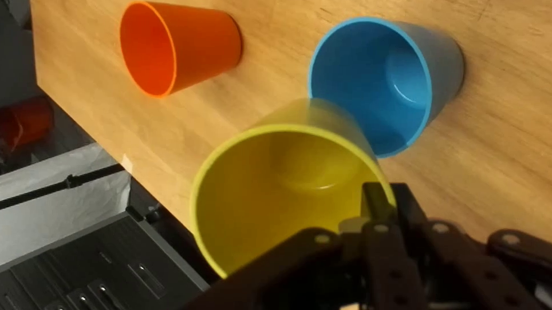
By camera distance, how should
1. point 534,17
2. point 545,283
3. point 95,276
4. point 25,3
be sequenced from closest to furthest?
point 545,283, point 534,17, point 25,3, point 95,276

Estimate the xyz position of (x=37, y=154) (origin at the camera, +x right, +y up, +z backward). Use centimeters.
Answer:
(-148.3, 0.0, -275.1)

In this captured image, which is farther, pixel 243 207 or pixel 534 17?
pixel 534 17

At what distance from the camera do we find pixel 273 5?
0.355 meters

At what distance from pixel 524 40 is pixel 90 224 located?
2.050 metres

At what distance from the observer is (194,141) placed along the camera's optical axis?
0.489 m

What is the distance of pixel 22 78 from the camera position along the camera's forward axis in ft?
6.506

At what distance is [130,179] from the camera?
6.907 feet

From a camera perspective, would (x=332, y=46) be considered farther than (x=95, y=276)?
No

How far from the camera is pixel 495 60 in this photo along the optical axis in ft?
0.833

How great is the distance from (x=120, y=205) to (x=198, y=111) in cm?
183.7

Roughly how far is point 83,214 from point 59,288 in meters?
0.469

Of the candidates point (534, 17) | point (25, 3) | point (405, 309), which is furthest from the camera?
point (25, 3)

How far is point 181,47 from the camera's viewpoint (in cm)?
33.9

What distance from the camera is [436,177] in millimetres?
304

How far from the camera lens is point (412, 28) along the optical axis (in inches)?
8.71

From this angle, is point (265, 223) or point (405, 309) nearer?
point (405, 309)

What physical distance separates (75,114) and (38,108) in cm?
190.8

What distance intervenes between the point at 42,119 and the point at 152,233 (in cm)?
103.0

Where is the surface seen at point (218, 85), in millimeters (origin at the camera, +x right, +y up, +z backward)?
(-57, 70, -432)

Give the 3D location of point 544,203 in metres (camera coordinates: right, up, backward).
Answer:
(0.174, -0.031, -0.259)

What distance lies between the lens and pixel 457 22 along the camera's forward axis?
10.35 inches

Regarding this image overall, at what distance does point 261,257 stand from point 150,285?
1.664m
